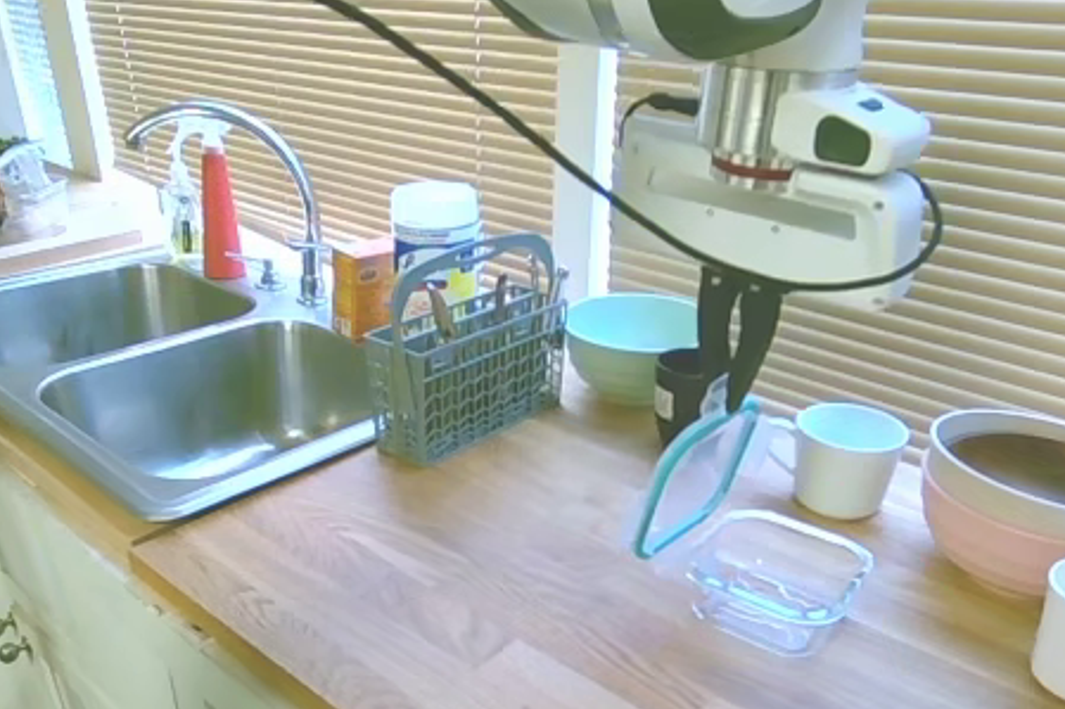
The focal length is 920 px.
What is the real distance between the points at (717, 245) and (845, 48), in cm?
13.0
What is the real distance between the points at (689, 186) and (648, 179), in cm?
2.9
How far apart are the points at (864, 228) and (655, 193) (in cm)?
14.0
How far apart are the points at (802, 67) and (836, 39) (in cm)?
2.2
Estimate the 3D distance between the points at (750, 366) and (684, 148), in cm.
14.6
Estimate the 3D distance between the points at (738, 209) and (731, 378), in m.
0.112
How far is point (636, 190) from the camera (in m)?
0.607
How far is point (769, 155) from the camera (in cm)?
52.6
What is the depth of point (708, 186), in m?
0.573
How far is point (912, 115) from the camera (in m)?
0.502
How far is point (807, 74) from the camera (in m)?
0.490
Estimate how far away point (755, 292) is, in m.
0.584
